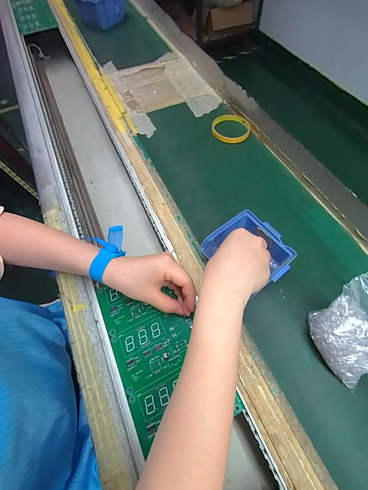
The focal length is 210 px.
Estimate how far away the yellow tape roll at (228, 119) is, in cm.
47.3
